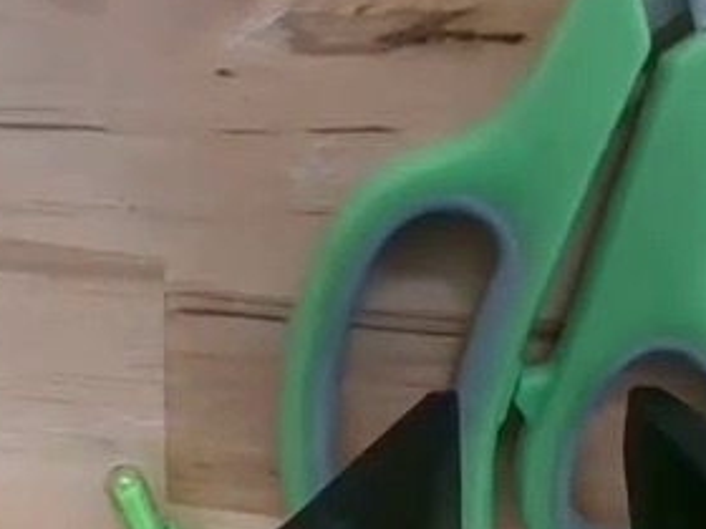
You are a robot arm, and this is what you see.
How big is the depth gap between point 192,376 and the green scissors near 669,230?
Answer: 29 mm
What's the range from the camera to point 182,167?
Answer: 116 mm
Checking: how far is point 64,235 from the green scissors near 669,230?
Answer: 84 mm
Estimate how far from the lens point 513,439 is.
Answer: 122 mm
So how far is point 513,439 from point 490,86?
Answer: 53 mm
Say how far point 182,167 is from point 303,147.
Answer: 17 mm
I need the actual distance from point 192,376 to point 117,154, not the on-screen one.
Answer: 35 mm
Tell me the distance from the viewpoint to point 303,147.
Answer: 112 mm
